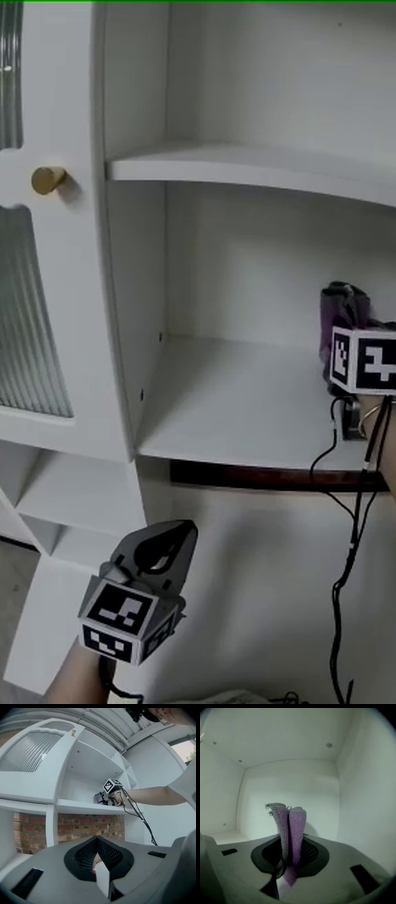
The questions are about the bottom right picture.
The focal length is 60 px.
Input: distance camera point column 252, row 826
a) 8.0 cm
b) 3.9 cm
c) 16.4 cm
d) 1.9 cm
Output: c)
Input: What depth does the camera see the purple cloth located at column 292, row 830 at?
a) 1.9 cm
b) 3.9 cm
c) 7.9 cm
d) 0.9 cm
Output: c)
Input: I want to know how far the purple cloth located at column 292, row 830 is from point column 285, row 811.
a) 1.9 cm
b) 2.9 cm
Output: b)
